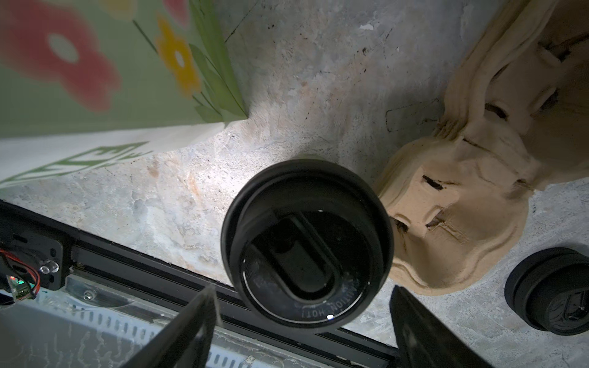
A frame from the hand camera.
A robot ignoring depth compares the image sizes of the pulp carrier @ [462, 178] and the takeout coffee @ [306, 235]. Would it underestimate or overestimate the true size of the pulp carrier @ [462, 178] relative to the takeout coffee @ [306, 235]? underestimate
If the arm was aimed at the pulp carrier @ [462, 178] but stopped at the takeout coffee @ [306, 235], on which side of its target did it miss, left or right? left
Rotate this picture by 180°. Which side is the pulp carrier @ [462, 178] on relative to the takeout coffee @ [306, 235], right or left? left
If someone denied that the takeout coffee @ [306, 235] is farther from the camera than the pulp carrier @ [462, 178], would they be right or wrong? right
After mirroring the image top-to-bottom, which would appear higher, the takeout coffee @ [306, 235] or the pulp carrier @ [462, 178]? the takeout coffee
